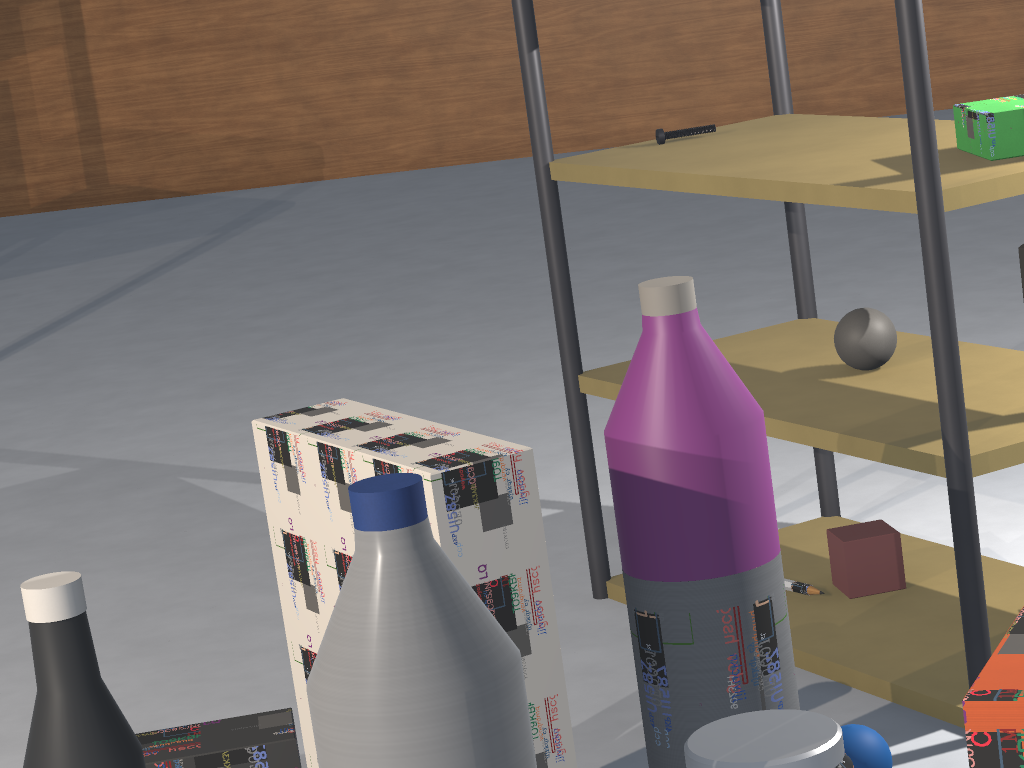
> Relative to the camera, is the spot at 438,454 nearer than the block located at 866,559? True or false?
true
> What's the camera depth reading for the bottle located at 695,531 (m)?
1.42m
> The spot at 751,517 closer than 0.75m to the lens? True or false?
false
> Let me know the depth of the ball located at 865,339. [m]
1.79m
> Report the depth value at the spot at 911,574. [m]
1.87m
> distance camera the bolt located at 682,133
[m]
1.91m
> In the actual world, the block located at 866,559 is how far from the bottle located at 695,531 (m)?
0.44m
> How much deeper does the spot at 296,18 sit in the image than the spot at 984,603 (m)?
3.28m
